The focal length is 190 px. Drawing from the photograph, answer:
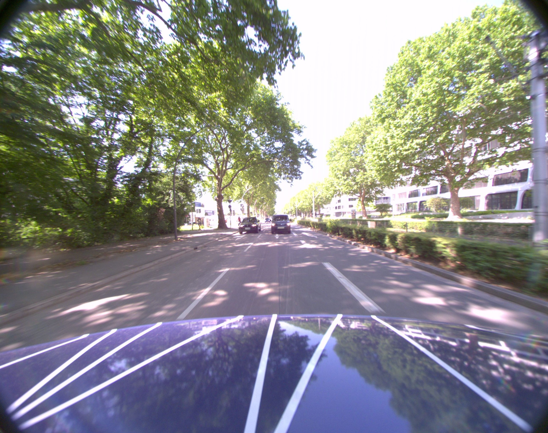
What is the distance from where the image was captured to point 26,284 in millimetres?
5062

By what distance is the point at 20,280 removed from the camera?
17.6 ft

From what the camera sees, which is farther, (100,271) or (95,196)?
(95,196)

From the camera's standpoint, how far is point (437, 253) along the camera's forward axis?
546 cm

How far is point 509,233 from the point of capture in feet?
31.7

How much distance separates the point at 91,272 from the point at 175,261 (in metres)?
2.63

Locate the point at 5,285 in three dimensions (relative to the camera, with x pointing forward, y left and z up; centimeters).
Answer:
(497, 696, -174)

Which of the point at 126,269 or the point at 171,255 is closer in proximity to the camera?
the point at 126,269

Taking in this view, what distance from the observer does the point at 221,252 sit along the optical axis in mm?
9769

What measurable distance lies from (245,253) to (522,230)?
13.0 meters

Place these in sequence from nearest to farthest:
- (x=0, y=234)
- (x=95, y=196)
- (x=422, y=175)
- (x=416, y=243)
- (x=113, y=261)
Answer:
(x=416, y=243) → (x=113, y=261) → (x=0, y=234) → (x=95, y=196) → (x=422, y=175)

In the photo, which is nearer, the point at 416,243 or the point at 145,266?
the point at 416,243

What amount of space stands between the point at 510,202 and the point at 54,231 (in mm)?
58056

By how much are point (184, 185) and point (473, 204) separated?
151 ft

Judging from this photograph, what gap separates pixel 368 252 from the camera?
28.3 ft

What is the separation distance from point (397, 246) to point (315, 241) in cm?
554

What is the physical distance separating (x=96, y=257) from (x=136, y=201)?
717 cm

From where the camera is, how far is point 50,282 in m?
5.22

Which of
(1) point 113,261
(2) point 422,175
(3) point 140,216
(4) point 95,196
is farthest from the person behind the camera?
(2) point 422,175

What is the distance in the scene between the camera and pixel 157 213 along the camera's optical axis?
18100 mm

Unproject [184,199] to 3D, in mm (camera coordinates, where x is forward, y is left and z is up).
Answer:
(19805, 9377, 1925)

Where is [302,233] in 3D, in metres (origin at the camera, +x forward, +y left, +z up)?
(18.25, -2.57, -1.36)

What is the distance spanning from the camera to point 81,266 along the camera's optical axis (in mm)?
6562
